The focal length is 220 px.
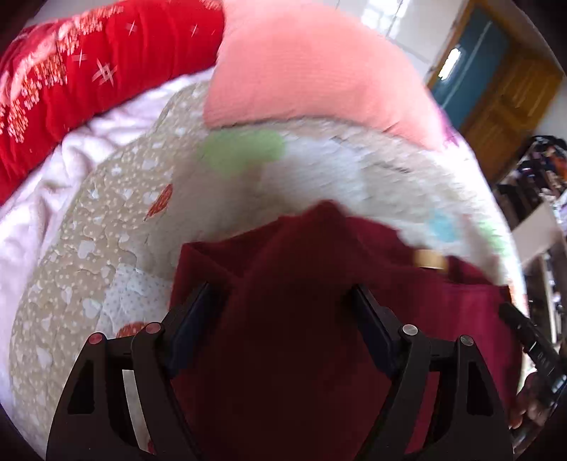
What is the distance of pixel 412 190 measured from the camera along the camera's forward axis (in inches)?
9.28

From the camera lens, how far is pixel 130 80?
0.637ft

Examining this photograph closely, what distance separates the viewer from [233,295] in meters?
0.112

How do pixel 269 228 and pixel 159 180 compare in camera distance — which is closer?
pixel 269 228

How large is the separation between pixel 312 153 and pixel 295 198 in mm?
69

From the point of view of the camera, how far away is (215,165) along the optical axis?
0.185 metres

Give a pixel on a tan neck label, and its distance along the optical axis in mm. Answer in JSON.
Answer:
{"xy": [429, 259], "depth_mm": 178}

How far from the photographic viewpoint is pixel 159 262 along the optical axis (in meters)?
0.132

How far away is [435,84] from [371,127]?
9.271 ft

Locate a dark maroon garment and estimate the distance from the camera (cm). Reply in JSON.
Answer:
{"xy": [301, 284], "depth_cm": 11.5}

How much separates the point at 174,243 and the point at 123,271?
0.144 feet

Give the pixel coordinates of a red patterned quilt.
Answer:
(71, 78)

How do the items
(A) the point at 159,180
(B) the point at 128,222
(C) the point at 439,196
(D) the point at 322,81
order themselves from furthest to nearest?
(C) the point at 439,196 > (D) the point at 322,81 > (A) the point at 159,180 > (B) the point at 128,222

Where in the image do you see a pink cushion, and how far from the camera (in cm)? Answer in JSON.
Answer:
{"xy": [312, 67], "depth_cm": 19.0}

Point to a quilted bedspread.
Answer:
(89, 220)

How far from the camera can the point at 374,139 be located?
10.91 inches

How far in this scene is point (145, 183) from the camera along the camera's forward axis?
160 millimetres

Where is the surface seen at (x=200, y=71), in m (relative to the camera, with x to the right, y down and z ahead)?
(-0.150, -0.301, 0.308)

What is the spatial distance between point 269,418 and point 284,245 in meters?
0.098

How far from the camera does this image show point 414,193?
0.768ft

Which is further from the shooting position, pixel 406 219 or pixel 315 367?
pixel 406 219

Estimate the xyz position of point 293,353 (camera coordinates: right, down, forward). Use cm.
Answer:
(0.7, 6.1, 9.9)
